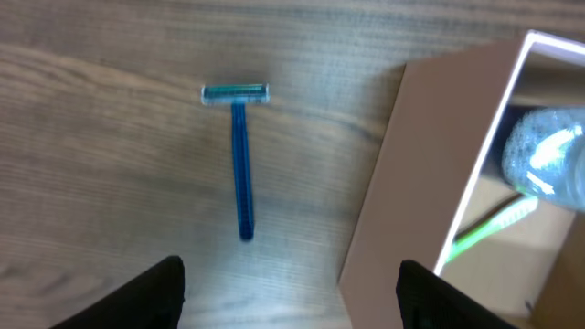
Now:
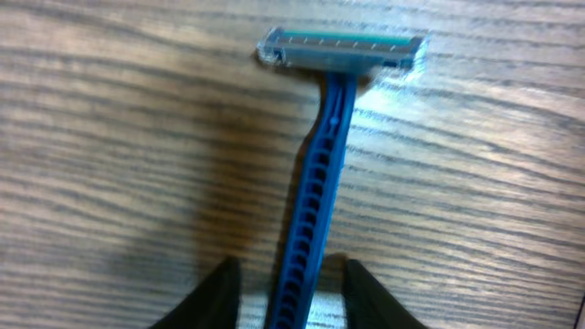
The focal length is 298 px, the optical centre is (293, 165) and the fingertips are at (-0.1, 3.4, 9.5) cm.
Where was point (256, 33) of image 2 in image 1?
[196, 86]
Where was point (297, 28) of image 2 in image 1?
[214, 84]
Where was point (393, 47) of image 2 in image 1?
[256, 92]
